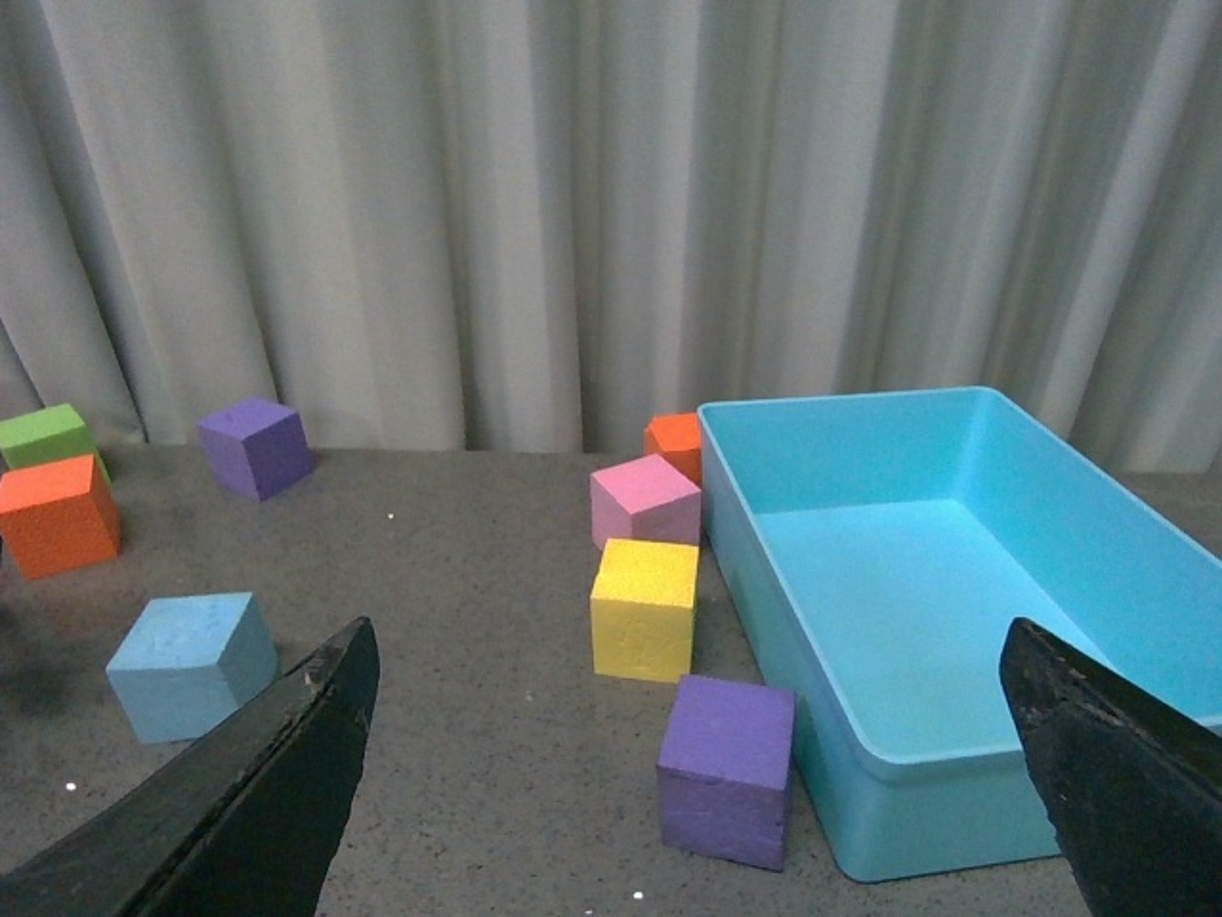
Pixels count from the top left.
The block seen at x=722, y=763 is placed, relative to the purple cube seen at x=252, y=440, to the right in this shot.
Toward the purple cube seen at x=252, y=440, the block seen at x=722, y=763 must move in the image in this vertical direction: up.
In this photo, the way the purple cube seen at x=252, y=440 must go, left or right, to reach the yellow cube seen at x=642, y=600 is right.
